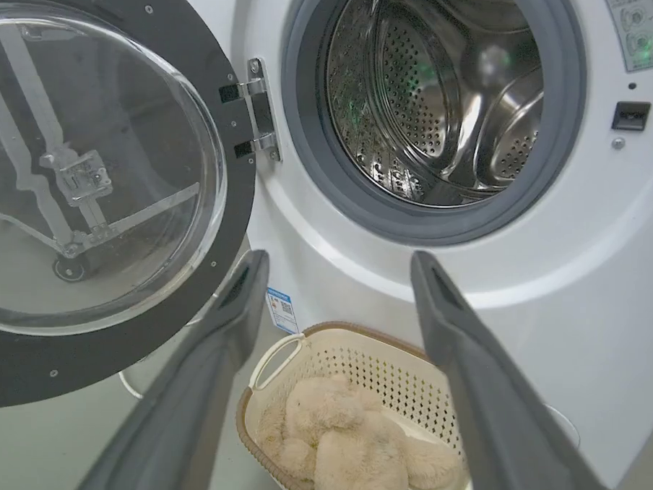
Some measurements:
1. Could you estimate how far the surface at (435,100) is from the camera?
roughly 69 cm
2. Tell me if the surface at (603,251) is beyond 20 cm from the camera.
yep
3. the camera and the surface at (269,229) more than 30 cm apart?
yep
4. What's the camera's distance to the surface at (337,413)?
roughly 46 cm
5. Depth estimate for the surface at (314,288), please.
roughly 61 cm
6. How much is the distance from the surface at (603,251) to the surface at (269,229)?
roughly 46 cm
